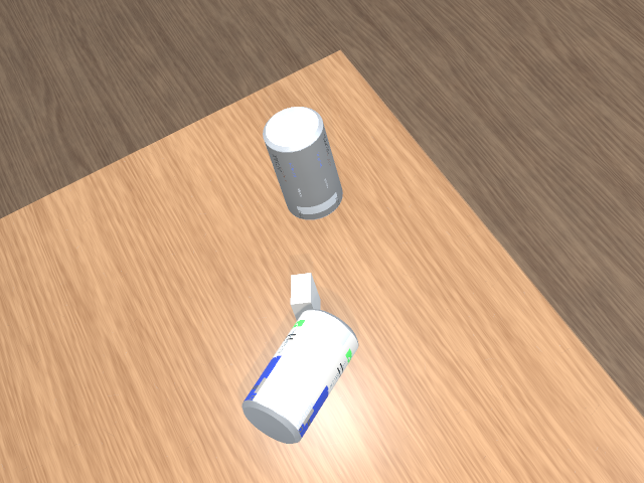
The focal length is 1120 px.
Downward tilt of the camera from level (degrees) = 50
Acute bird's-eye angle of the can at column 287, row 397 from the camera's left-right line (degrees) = 59
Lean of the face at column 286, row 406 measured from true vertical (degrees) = 56
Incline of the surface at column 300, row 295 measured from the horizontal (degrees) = 0
